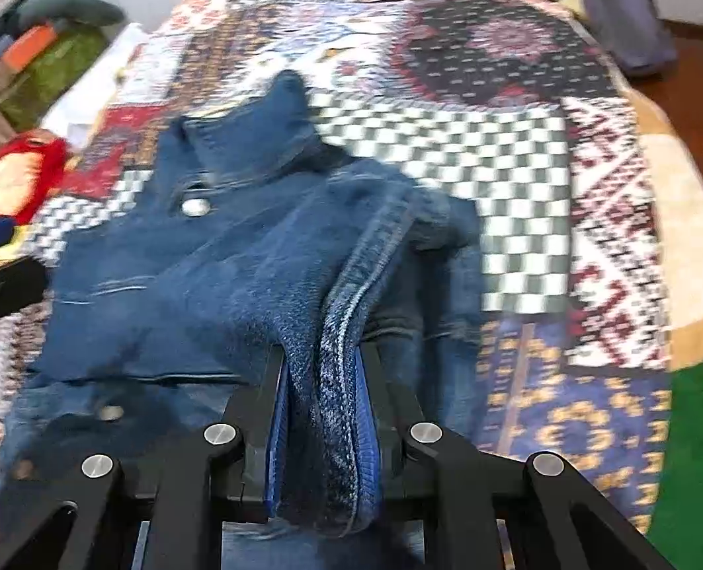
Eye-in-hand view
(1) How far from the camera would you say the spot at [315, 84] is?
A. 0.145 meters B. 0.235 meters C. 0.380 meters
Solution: C
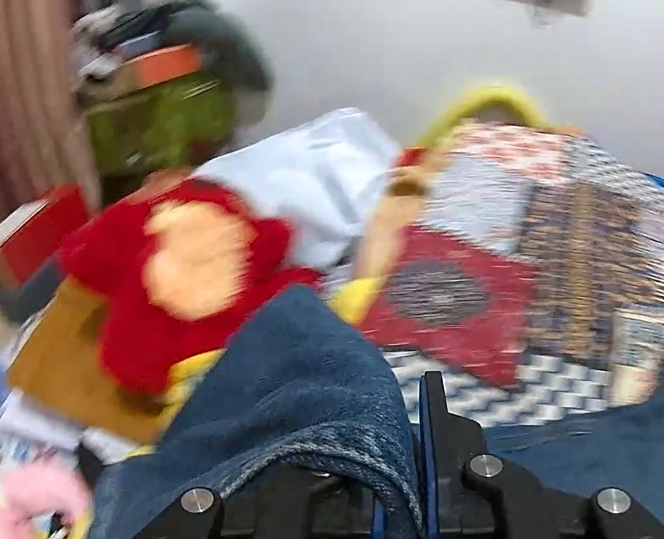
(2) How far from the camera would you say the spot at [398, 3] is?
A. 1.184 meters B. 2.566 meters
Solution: A
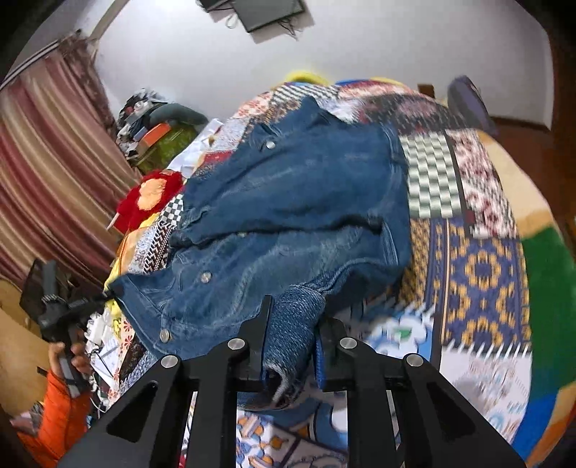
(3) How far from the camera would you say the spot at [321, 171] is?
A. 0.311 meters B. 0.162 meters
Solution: A
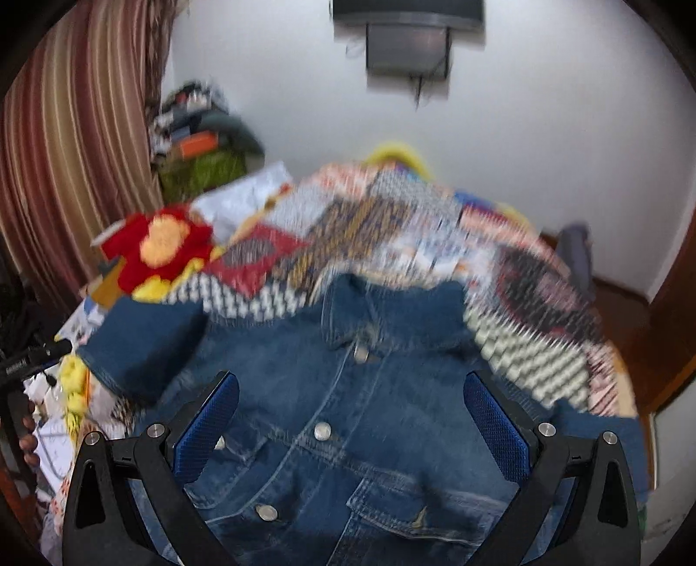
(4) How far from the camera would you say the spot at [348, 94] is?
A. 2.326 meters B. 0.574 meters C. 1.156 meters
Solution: C
